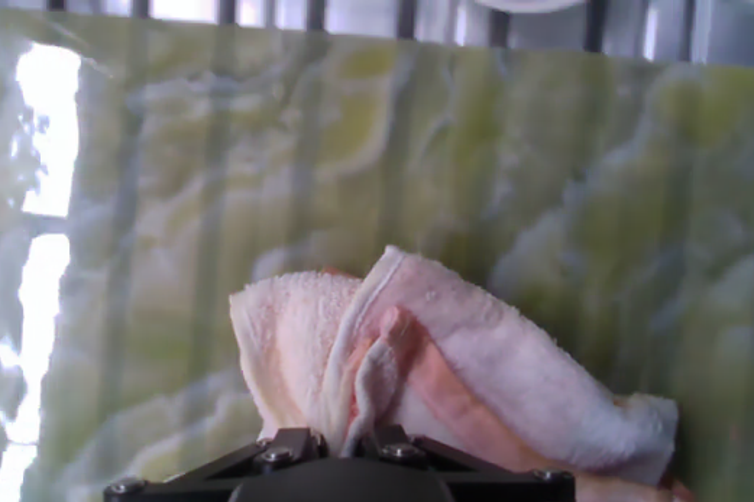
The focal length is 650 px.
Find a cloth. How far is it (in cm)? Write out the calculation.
Position in the image: (368, 332)
Edge pixels: (231, 316), (673, 431)
Span in pixels = sqrt((673 - 231)^2 + (431 - 316)^2) = 457 px
Actual span: about 14.9 cm
Distance from the camera = focal length * actual span / span in pixels = 650 * 14.9 / 457 = 21.2 cm
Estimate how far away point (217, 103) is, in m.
0.296
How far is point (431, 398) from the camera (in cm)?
19.3
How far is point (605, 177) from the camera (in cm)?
28.2
